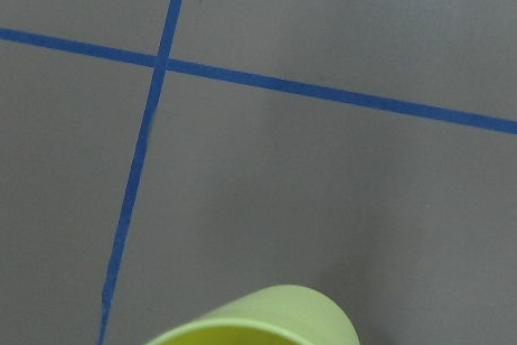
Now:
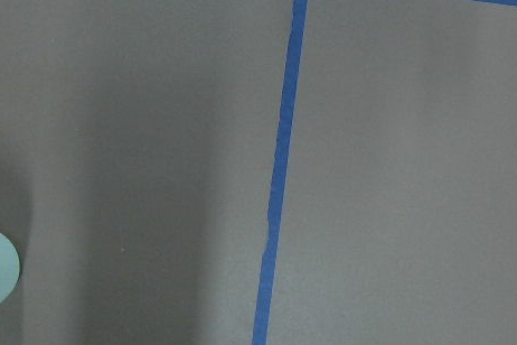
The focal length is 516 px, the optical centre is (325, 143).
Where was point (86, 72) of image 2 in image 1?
[457, 239]
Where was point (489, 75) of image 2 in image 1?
out of view
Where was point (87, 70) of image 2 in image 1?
[458, 237]
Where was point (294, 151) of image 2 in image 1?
out of view
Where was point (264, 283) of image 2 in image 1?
out of view
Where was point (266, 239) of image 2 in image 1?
out of view
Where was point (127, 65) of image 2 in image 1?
[495, 236]
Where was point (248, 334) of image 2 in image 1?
out of view
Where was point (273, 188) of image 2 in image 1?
out of view
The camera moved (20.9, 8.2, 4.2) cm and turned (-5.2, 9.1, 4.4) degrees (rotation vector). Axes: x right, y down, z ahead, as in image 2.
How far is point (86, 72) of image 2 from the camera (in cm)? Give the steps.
In image 1: (457, 239)
Lens distortion: small
With the camera's turn undone = (457, 239) rotated by (5.2, -9.1, -4.4) degrees = (376, 182)
Disparity in x = 376 - 86 = 290 px
Pixels from centre = 376 - 325 = 51 px
Depth = (focal length * move right - pixels from centre * move ahead) / disparity = (516 * 20.9 - 51 * 4.2) / 290 = (10784.4 - 214.2) / 290 = 10570.2 / 290 = 36.4 cm
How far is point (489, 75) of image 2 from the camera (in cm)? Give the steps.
In image 1: out of view, so can't triangulate
Depth ≈ 38.2 cm
